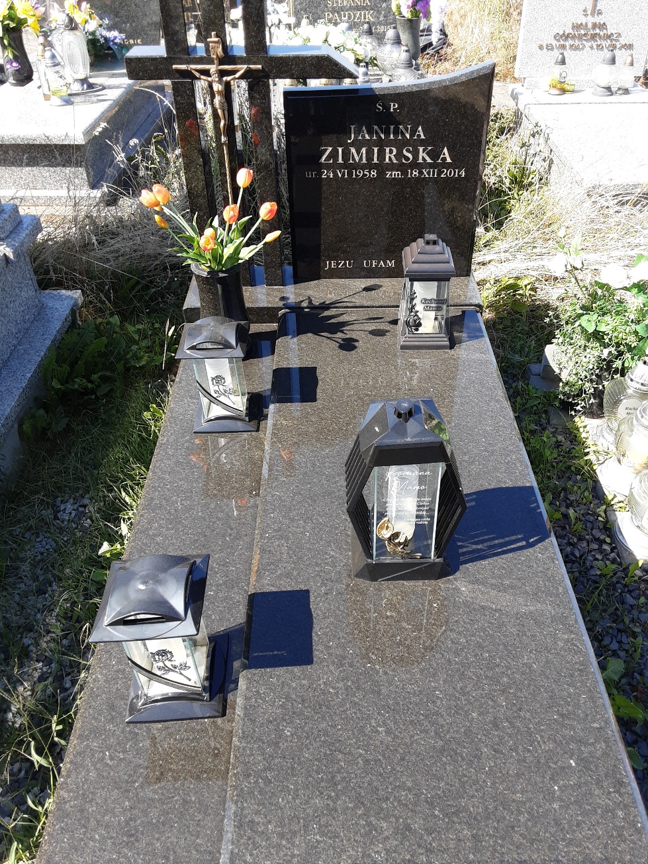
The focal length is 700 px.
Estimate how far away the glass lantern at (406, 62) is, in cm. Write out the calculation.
Edge pixels: (403, 46), (403, 81)
Actual span ≈ 19.5 cm
Span in the image = 81 - 46 = 35 px
Distance from the camera = focal length × actual span / span in the image = 700 × 19.5 / 35 = 390.0 cm
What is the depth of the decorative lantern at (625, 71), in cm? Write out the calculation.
Edge pixels: (629, 53), (624, 94)
Actual span ≈ 21.7 cm
Span in the image = √((629 - 624)² + (94 - 53)²) = 41 px
Distance from the camera = focal length × actual span / span in the image = 700 × 21.7 / 41 = 370.5 cm
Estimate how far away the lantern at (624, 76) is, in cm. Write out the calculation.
Edge pixels: (629, 53), (623, 94)
Actual span ≈ 21.6 cm
Span in the image = √((629 - 623)² + (94 - 53)²) = 41 px
Distance from the camera = focal length × actual span / span in the image = 700 × 21.6 / 41 = 368.8 cm
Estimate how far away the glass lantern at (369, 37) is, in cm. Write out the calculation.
Edge pixels: (363, 26), (375, 57)
Actual span ≈ 20.9 cm
Span in the image = √((375 - 363)² + (57 - 26)²) = 33 px
Distance from the camera = focal length × actual span / span in the image = 700 × 20.9 / 33 = 443.3 cm
